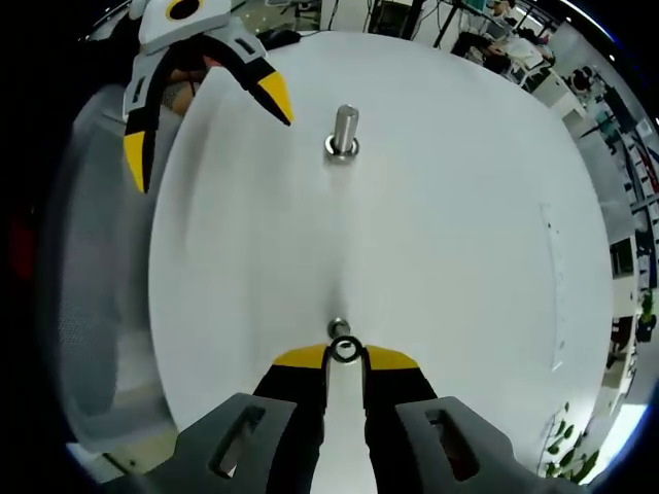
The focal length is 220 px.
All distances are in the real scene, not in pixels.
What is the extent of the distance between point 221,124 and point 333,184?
181 mm

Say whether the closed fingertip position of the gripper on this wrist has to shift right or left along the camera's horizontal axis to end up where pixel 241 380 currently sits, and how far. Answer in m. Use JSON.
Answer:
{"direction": "left", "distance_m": 0.097}

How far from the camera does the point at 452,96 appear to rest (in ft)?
0.897

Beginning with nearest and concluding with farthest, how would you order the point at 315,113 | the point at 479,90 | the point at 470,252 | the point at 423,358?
1. the point at 423,358
2. the point at 470,252
3. the point at 315,113
4. the point at 479,90

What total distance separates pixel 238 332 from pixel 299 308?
0.212 feet

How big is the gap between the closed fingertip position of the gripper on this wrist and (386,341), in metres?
0.079

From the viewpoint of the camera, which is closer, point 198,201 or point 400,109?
point 198,201

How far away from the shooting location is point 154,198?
0.669 feet

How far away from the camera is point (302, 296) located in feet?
0.629

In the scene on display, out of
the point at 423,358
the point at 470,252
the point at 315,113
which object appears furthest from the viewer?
the point at 315,113

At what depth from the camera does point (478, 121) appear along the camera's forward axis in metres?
0.266

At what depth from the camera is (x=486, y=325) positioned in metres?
0.199

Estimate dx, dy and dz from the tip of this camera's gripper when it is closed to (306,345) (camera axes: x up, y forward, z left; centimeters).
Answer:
(-2.3, 5.8, 3.2)

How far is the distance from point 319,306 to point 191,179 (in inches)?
8.17

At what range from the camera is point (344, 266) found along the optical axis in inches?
7.88

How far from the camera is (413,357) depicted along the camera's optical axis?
187mm

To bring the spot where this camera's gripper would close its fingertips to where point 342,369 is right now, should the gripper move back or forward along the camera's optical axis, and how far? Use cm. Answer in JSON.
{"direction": "forward", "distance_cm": 5.5}

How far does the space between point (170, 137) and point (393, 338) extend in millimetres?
390

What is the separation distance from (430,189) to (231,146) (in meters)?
0.240

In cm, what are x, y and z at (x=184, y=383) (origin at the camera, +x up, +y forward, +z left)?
(-14.3, 16.1, 16.6)

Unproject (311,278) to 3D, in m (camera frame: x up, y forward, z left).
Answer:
(-0.024, 0.196, 0.023)

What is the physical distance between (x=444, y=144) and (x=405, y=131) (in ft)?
0.189

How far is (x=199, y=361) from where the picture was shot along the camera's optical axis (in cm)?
16.9

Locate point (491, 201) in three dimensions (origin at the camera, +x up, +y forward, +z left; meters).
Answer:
(0.067, 0.232, -0.206)

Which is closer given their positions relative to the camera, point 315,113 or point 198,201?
point 198,201

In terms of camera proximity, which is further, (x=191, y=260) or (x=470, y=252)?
(x=470, y=252)

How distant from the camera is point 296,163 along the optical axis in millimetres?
218
